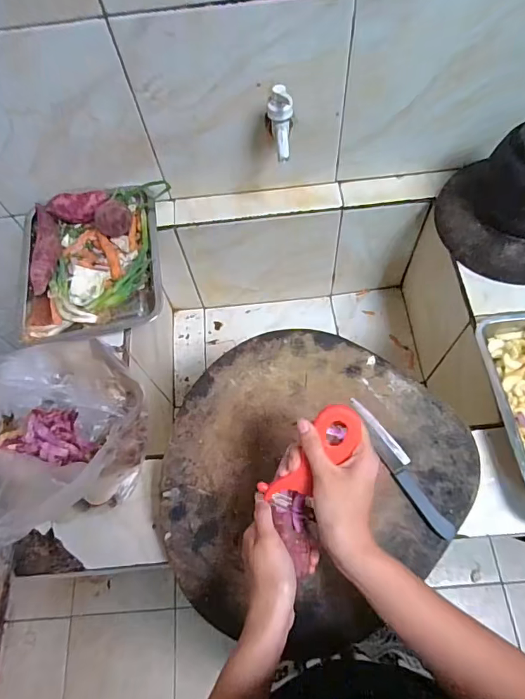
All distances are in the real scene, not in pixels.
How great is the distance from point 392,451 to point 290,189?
0.501 m

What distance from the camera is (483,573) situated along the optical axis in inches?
45.91

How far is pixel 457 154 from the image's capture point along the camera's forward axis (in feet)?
2.423

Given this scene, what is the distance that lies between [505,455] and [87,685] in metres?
1.220

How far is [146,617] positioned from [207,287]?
37.40 inches

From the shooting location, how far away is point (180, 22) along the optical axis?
52.6cm

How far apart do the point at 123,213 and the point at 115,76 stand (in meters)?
0.182

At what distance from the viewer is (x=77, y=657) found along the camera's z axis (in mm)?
1156

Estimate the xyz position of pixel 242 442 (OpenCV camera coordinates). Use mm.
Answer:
(-25, 116, 538)

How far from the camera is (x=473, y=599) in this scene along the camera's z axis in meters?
1.147

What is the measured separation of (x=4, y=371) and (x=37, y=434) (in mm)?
88

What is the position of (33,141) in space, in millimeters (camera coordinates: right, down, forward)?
(-349, -317, 656)

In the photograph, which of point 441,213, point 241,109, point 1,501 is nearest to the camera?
point 1,501

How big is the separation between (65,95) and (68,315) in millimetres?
306

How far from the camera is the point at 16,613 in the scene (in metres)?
1.188

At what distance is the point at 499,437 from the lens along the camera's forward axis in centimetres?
56.1

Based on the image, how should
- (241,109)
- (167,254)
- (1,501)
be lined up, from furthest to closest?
(167,254), (241,109), (1,501)

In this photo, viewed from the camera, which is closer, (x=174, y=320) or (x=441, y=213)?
(x=441, y=213)

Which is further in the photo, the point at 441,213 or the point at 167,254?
the point at 167,254

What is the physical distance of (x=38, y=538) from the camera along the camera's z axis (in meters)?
0.563

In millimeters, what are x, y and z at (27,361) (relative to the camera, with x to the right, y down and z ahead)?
(-297, 16, 546)

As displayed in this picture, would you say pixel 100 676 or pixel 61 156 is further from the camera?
pixel 100 676

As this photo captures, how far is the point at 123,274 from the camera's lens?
0.687 m
